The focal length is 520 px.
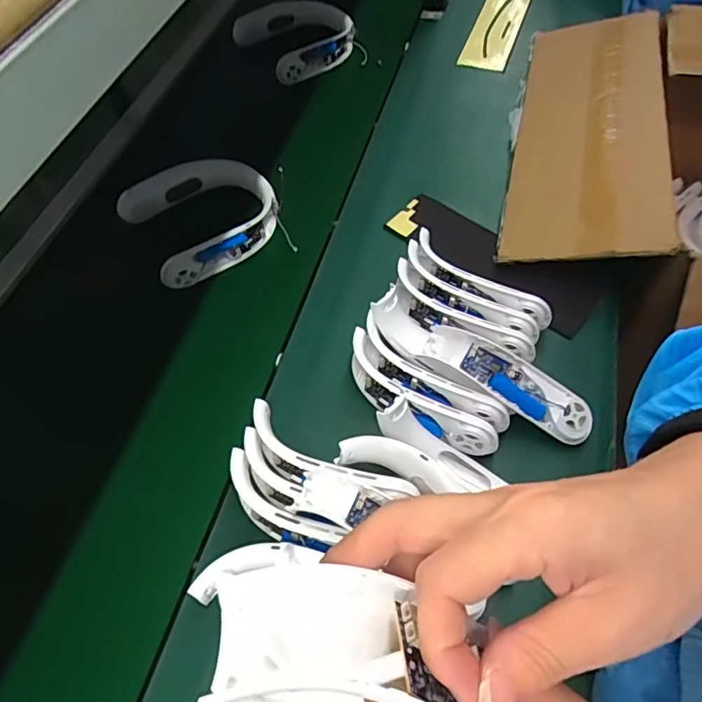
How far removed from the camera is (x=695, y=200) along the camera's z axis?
1.13 meters

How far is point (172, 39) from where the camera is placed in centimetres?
134.6

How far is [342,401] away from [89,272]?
1.451 feet

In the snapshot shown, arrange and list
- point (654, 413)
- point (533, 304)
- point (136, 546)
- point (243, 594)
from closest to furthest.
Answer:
point (243, 594)
point (654, 413)
point (533, 304)
point (136, 546)

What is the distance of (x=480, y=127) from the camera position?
2.799ft

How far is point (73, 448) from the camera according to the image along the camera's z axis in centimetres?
81.0

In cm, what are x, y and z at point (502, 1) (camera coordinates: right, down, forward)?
(31.8, -73.2, 109.9)

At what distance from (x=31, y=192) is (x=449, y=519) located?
4.155ft

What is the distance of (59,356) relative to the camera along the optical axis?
0.81 m

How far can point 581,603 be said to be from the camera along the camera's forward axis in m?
0.17

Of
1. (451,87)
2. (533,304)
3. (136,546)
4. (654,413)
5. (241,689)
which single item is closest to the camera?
(241,689)

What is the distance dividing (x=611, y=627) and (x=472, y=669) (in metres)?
0.04

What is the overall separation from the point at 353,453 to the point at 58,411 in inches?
21.11

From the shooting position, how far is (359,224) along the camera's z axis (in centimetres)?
76.8

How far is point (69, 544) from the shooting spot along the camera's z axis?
759 mm

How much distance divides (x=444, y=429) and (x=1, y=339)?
2.166ft

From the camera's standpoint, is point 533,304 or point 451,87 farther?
point 451,87

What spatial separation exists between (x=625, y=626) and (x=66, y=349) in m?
0.85

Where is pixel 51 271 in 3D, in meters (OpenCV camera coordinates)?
(-0.449, -0.119, 0.786)

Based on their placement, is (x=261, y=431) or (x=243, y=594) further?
(x=261, y=431)

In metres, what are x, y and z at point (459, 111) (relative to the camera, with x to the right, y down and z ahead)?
(0.182, -0.403, 0.880)

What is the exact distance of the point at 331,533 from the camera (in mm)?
483

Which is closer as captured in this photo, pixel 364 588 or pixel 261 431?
pixel 364 588
